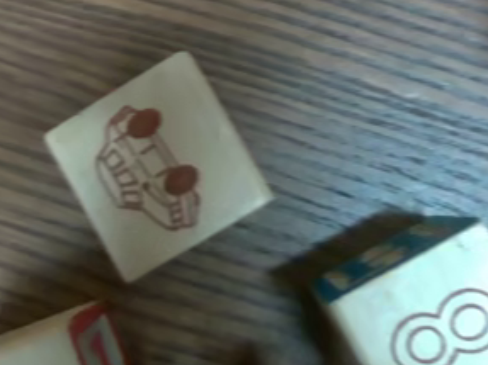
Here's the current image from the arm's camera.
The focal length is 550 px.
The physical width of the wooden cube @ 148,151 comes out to 1.2 inches.
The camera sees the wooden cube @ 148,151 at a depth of 3.8 inches.
